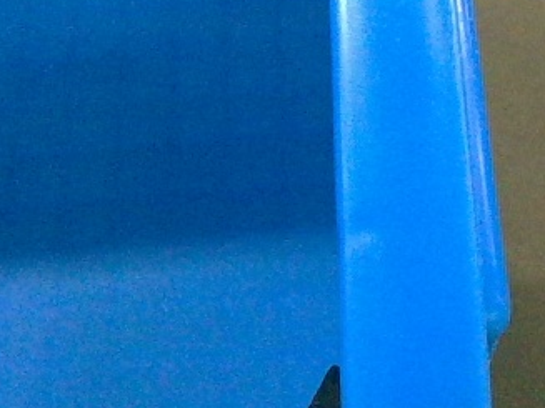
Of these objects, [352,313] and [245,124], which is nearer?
[352,313]

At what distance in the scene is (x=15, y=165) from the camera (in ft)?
0.904

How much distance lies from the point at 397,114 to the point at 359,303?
0.023 metres

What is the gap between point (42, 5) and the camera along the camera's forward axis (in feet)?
0.962

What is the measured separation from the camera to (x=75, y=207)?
26.5 centimetres

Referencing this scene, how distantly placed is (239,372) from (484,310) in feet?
0.564

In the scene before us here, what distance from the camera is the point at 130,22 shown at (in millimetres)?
284

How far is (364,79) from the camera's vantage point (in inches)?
3.14

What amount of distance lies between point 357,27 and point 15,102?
0.234 meters

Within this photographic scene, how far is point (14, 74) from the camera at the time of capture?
0.945 feet

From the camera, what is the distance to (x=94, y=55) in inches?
11.17

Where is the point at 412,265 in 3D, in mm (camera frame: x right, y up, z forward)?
(15, -7, 71)

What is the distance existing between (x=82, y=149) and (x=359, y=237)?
0.219 m

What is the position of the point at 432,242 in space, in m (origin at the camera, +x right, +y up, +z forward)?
(0.017, -0.004, 0.071)

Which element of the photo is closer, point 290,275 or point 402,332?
point 402,332

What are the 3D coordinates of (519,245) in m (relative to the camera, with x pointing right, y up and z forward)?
(0.159, -0.027, 0.420)

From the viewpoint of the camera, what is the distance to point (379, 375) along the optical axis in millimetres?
68

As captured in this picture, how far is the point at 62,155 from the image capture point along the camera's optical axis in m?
0.274

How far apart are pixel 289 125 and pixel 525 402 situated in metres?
0.205

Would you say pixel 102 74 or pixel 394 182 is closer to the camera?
pixel 394 182

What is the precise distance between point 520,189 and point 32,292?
0.332 meters
